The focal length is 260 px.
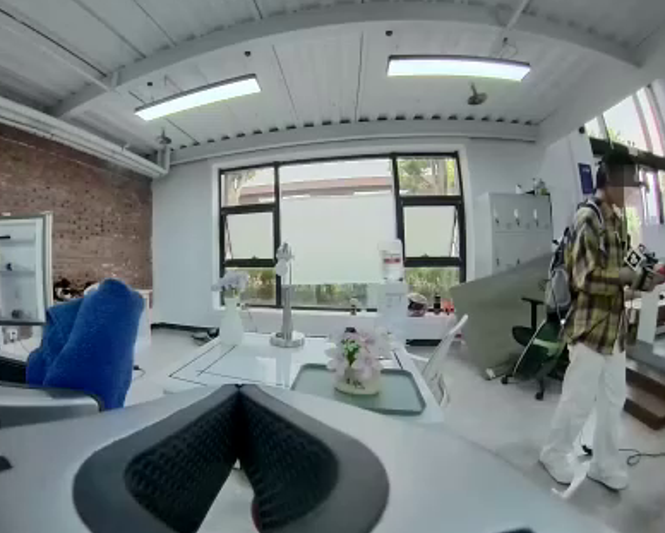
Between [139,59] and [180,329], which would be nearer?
[139,59]

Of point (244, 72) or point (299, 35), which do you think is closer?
point (299, 35)

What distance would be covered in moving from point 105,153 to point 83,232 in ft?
3.437

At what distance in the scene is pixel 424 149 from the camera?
357.4cm

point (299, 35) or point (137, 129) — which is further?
point (137, 129)

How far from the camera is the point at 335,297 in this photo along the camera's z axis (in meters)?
3.724

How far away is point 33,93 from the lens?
3.571 ft

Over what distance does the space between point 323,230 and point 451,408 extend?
2610mm

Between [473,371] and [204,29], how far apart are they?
12.666 ft

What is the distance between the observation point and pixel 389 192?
3676mm

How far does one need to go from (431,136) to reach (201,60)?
9.777 feet

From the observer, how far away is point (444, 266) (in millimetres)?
3709

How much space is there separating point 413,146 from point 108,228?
424.9 cm

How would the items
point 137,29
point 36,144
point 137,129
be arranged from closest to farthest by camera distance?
point 137,29 → point 36,144 → point 137,129

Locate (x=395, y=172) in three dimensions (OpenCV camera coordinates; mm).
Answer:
(909, -1288, 3624)

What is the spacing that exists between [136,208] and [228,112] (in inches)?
79.40

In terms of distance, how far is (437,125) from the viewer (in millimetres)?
3271

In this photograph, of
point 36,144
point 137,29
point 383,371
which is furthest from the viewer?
point 36,144

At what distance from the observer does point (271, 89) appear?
2.339 m

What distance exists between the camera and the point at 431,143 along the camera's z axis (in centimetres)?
339.5

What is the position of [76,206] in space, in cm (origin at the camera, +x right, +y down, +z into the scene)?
(-285.4, -71.3, 195.4)

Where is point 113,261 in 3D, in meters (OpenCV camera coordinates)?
(-2.823, -0.058, 2.587)

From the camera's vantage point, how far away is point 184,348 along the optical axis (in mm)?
2701
